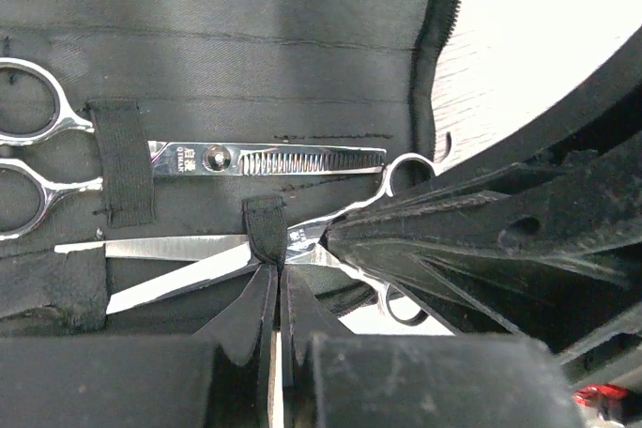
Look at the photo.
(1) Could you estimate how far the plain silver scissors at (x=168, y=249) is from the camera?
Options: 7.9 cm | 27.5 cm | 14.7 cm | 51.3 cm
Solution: 14.7 cm
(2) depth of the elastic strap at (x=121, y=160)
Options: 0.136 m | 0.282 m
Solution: 0.136 m
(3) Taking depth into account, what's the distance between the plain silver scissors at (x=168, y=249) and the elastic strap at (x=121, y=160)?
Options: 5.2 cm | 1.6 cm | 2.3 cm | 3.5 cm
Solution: 3.5 cm
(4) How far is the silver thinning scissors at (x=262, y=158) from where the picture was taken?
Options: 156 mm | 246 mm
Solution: 156 mm
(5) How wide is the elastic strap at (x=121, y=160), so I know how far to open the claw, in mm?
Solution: 16 mm
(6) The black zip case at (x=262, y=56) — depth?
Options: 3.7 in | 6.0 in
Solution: 6.0 in
